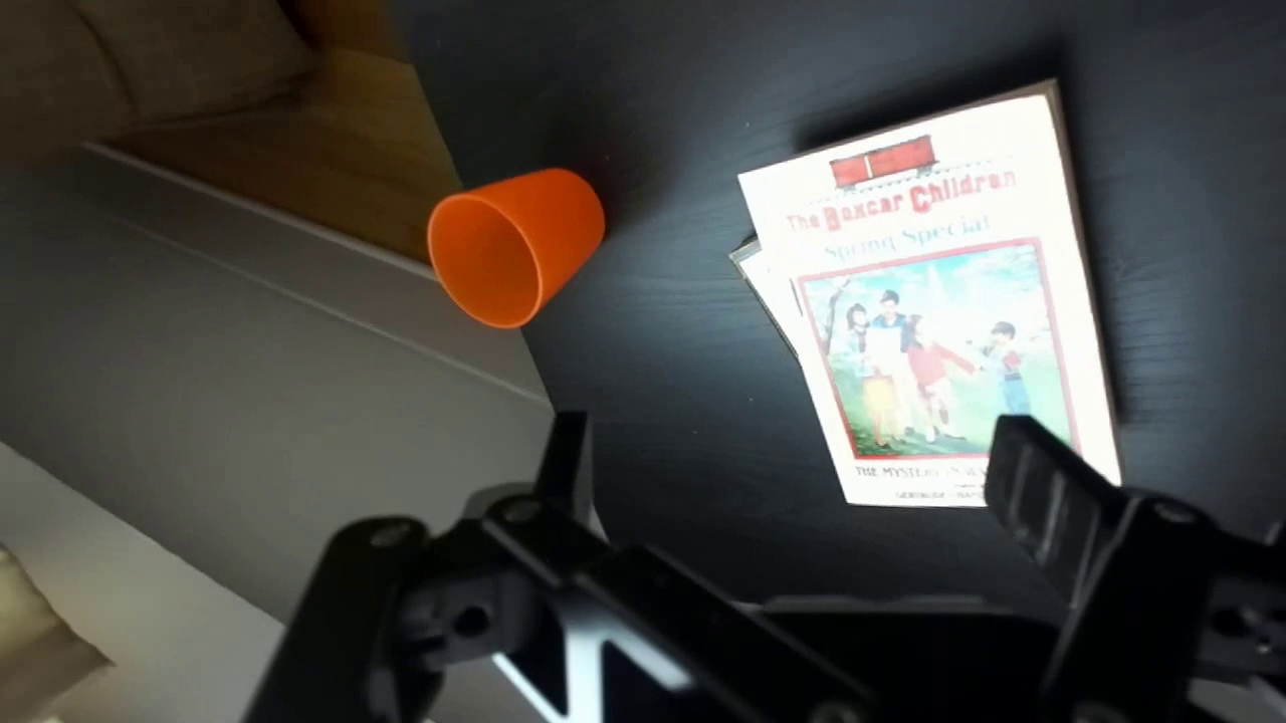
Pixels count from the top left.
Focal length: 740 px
[request] Would a coin placed midway between the white paperback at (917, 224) and the orange cup be on the left of the orange cup in the photo?
[A] yes [B] no
[reply] B
[request] Which vertical edge of the frame is not the closest one to the white paperback, right or left?
[A] left [B] right
[reply] A
